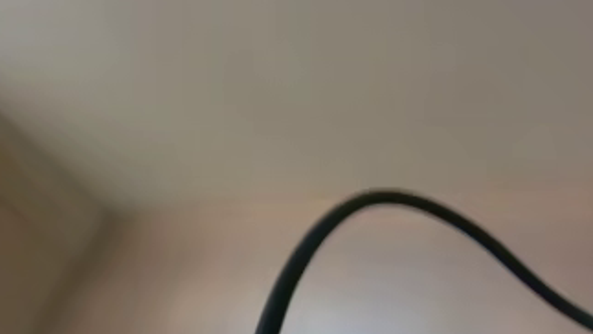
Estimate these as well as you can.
The scene depth at the surface at column 329, row 333 is 0.628 meters.
Along the camera's viewing axis, the surface at column 401, row 230 is 0.670 meters out.
The photo places the surface at column 223, row 153 at a depth of 0.787 meters.
The camera sees the surface at column 8, row 145 at a depth of 0.963 meters.
